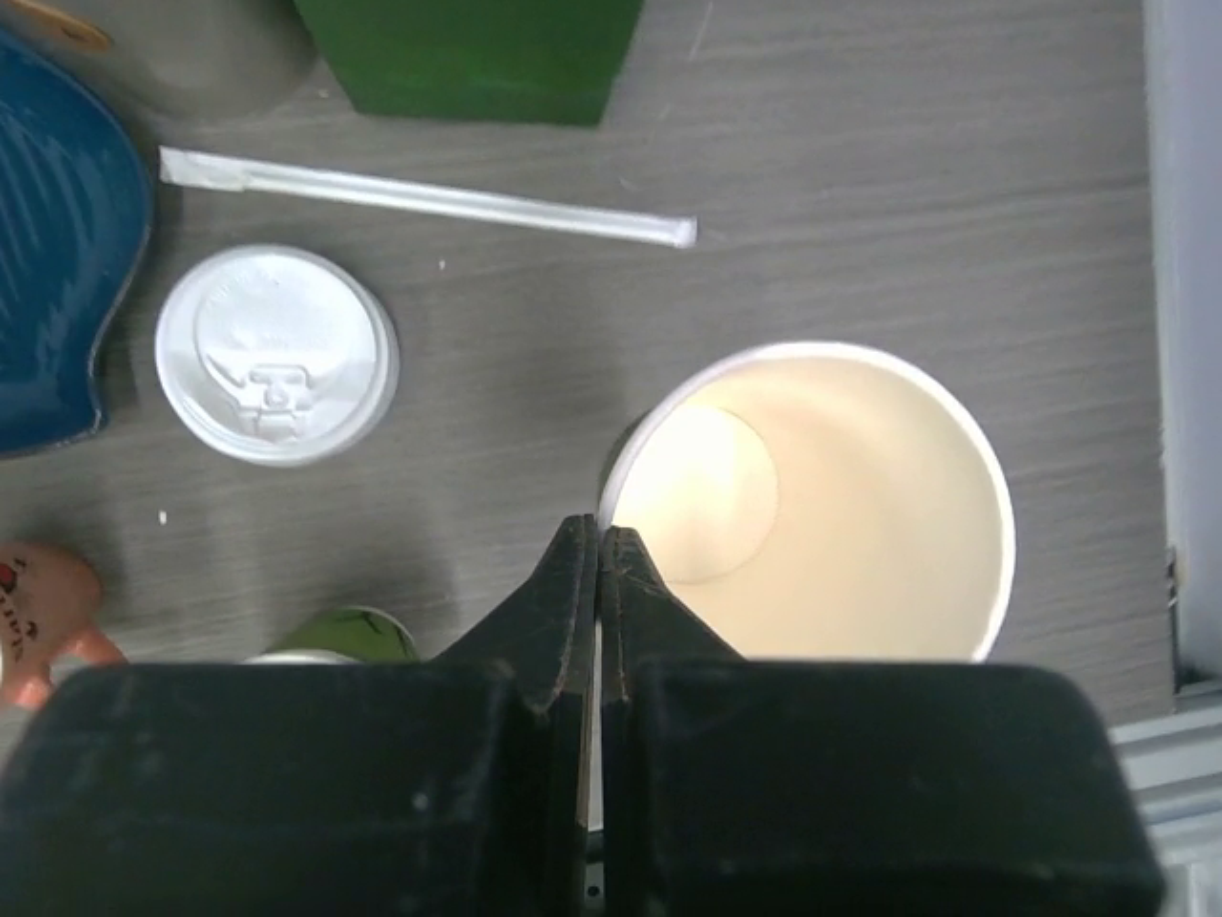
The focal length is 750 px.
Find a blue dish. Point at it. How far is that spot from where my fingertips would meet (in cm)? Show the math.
Where the fingertips would meet: at (599, 548), depth ≈ 14.9 cm
Blue dish: at (73, 176), depth ≈ 29.9 cm
Ahead = object depth − fingertip depth = 29.9 − 14.9 = 15.0 cm
Right of the fingertips ≈ -21.5 cm
Down from the fingertips ≈ -13.1 cm
Straight-line distance = √(ahead² + right² + down²) = √(15.0² + (-21.5)² + (-13.1)²) = 29.3 cm
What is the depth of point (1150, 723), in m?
0.422
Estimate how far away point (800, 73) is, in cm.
36.4
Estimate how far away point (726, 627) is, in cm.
19.4
